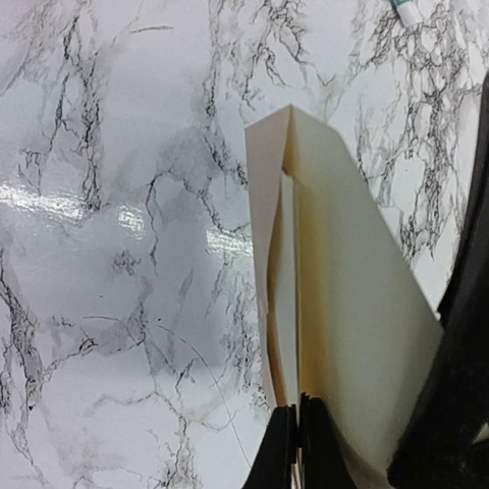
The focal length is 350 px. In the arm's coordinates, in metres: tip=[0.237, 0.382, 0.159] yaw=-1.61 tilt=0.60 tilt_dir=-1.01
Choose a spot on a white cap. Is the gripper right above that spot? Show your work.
White cap: at (411, 14)
Where the gripper would land: (175, 298)
Error right in the image ≈ 0.219 m
Error up in the image ≈ 0.248 m
Image right, in the arm's axes = (cos(yaw), sin(yaw)) = (cos(-1.61), sin(-1.61)) = (-0.039, -0.999)
Image up, in the arm's axes = (-sin(yaw), cos(yaw)) = (0.999, -0.039)
Move = error right × image right + error up × image up = 0.219 × (-0.039, -0.999) + 0.248 × (0.999, -0.039) = (0.239, -0.228) m
New position = tip + move = (0.237, 0.382) + (0.239, -0.228) = (0.476, 0.154) m
Distance to move = √(0.239² + (-0.228)²) = 0.330 m
Lined up (within 0.02 m)? 0.330 ≥ 0.02, so no
